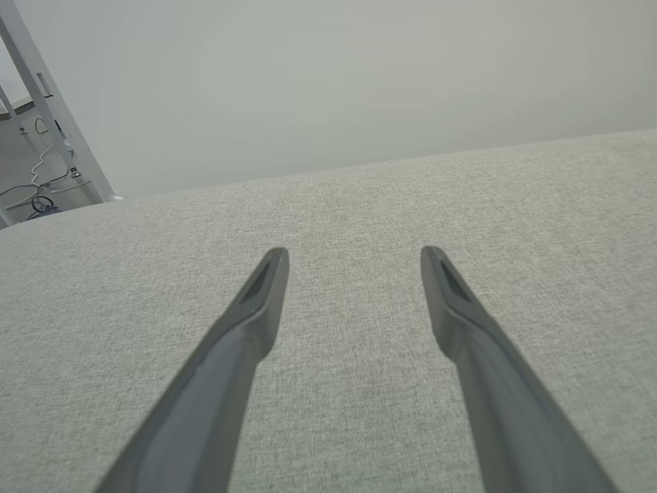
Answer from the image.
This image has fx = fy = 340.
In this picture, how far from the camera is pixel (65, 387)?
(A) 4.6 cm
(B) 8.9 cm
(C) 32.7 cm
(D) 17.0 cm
(D)
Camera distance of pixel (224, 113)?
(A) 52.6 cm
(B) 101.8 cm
(A)
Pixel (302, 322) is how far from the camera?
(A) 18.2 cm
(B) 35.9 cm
(A)
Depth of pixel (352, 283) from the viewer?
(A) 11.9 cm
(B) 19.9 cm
(B)
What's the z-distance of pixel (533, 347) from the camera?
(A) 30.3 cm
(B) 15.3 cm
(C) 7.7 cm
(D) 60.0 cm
(B)
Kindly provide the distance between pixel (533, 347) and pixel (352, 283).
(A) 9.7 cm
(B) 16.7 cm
(A)
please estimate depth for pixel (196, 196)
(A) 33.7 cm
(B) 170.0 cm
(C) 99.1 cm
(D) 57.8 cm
(A)
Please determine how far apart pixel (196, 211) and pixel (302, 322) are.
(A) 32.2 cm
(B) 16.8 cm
(B)
